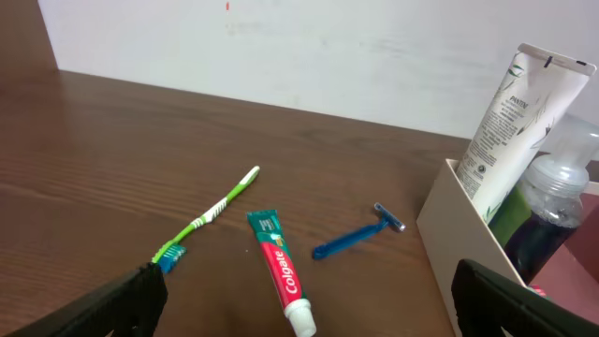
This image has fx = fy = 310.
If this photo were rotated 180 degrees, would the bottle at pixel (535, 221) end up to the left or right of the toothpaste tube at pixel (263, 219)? left
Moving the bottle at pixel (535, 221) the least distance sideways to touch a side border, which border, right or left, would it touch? right
